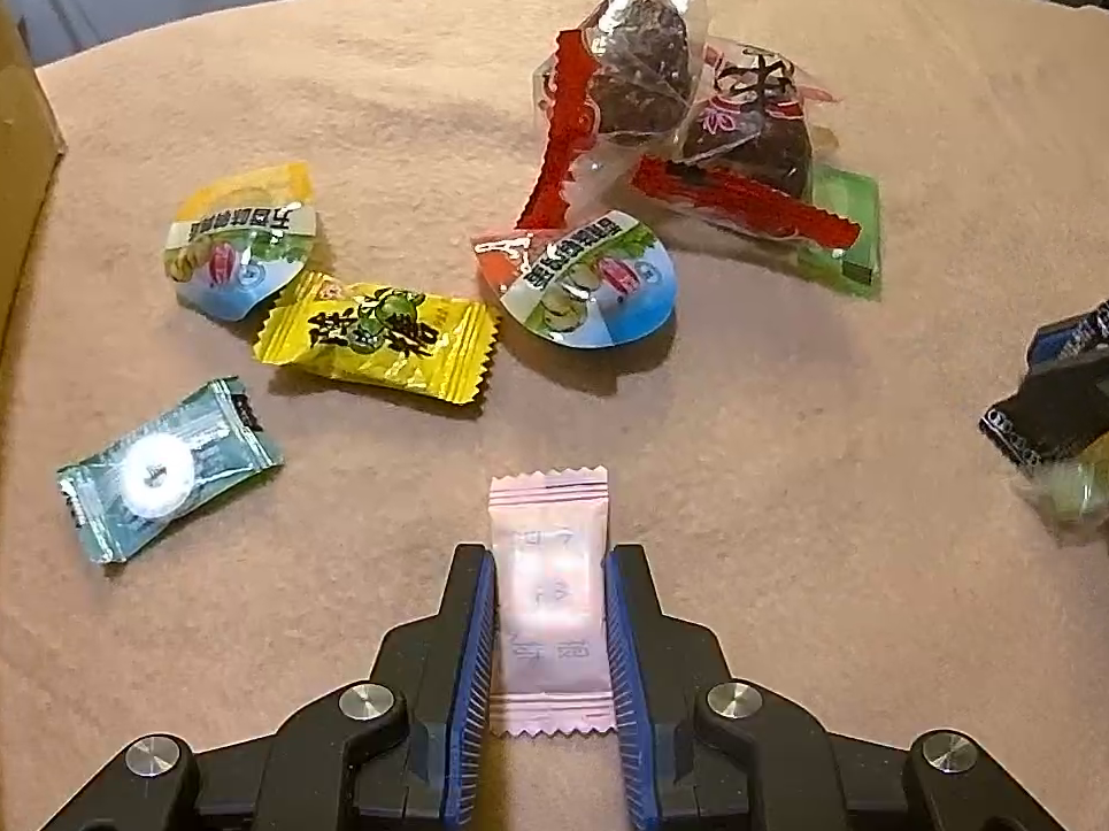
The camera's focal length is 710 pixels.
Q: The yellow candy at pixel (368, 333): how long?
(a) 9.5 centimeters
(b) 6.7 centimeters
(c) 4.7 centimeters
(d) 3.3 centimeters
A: (c)
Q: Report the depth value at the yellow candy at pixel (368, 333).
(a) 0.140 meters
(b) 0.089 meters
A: (a)
